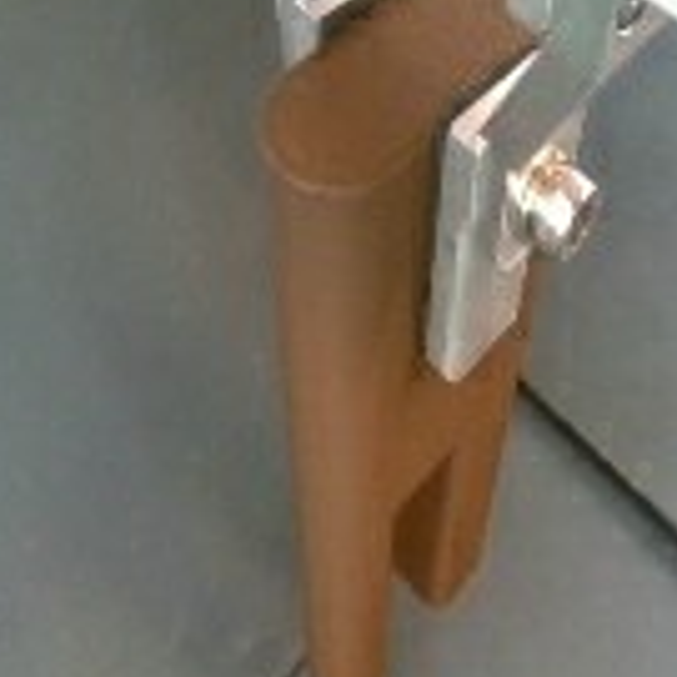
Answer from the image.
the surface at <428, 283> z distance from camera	0.141 meters
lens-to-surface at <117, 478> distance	0.234 meters
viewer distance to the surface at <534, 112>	0.118 meters
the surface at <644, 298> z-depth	0.300 meters
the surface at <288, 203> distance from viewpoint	0.123 meters
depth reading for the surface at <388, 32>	0.138 meters
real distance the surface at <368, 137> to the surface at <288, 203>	0.015 meters
